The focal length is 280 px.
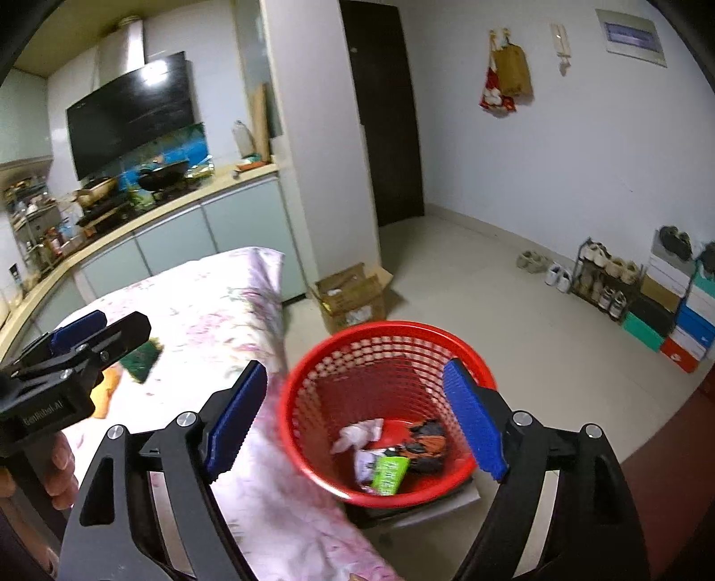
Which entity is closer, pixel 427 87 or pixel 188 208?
pixel 188 208

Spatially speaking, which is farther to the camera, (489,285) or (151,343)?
(489,285)

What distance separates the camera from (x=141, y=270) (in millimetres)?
1002

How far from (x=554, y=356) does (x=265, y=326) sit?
1.16 metres

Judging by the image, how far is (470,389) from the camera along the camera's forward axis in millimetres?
89

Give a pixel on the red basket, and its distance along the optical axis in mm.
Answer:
(313, 380), 285 mm

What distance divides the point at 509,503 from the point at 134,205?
1952mm

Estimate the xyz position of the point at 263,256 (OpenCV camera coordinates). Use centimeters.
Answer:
(-19.4, -7.9, 55.7)

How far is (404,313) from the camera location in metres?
1.34

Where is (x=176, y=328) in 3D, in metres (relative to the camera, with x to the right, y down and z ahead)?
(-0.259, 0.050, 0.336)

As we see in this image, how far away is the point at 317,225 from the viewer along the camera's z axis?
3.591ft

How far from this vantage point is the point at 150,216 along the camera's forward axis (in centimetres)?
94.0

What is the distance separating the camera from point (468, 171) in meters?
1.82

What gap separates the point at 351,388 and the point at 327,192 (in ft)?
2.92

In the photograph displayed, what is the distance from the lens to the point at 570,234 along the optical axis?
4.225 ft

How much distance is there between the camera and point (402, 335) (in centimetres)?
31.1

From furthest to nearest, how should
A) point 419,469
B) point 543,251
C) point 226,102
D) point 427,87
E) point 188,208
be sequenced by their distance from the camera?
point 427,87 → point 543,251 → point 226,102 → point 188,208 → point 419,469

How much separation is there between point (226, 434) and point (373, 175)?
2210 millimetres
